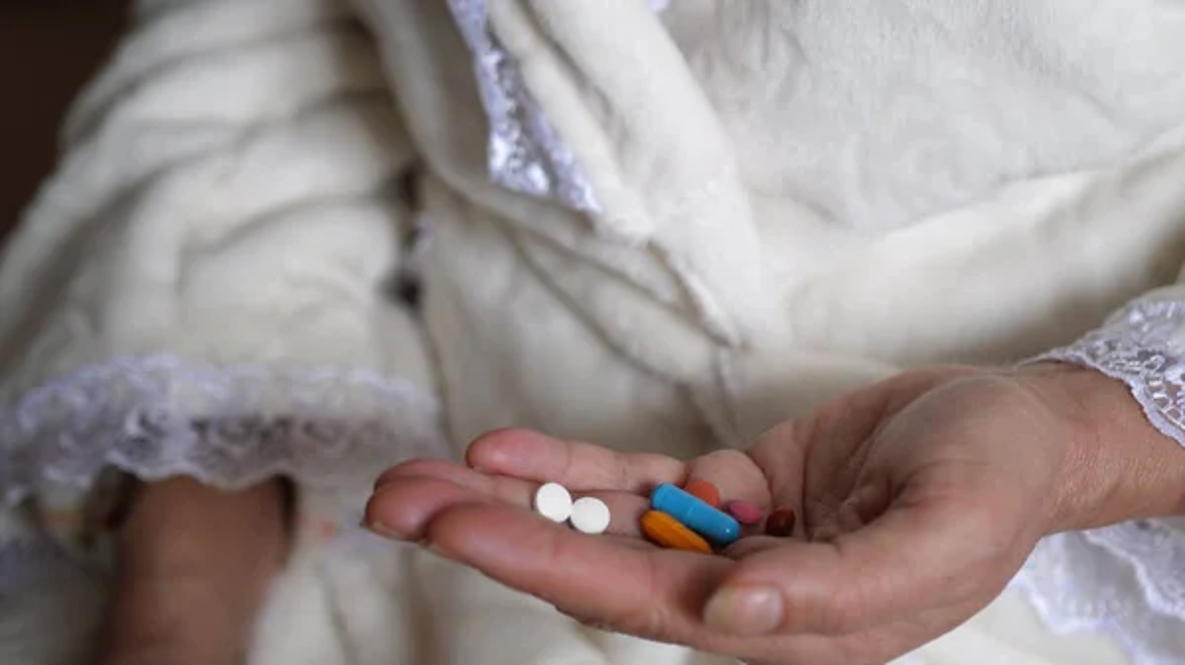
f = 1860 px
[request] Length of the blue capsule at x=696, y=514?
[reply] About 20 millimetres.
[request] Looking at the picture, what's the actual width of the blue capsule at x=696, y=514?
[reply] About 6 millimetres.
